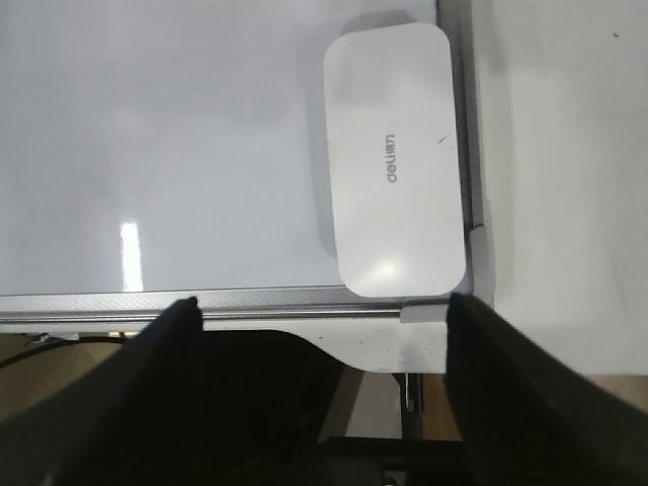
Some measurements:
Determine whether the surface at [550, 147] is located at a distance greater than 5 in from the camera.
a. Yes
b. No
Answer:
a
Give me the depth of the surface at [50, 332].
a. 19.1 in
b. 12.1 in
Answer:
b
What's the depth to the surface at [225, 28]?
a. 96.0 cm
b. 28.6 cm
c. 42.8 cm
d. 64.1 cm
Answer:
b
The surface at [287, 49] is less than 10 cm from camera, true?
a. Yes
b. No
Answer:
b
